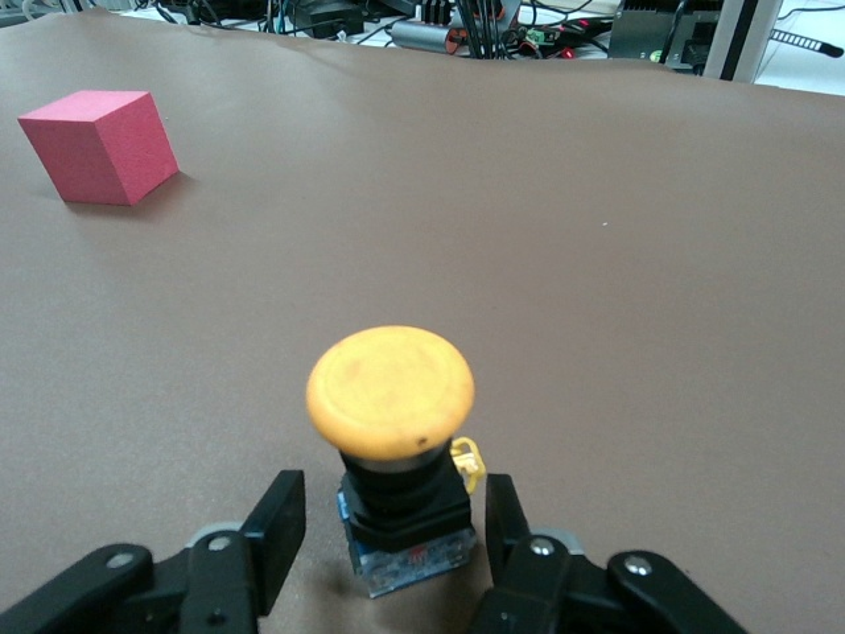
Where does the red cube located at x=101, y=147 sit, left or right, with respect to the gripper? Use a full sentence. The red cube located at x=101, y=147 lies to the gripper's left.
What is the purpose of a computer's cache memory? Cache memory stores frequently used data so that the processor can access it more quickly.
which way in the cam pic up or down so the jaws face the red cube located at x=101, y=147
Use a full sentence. To be aimed dead at the red cube located at x=101, y=147, I should move in my camera view up.
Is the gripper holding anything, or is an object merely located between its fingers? The gripper does not appear to be holding anything, although a push button with a yellow top is located between its open fingers.
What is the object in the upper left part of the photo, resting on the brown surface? It is a pinkish-red block shaped like a cube.
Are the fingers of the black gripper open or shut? They are open.
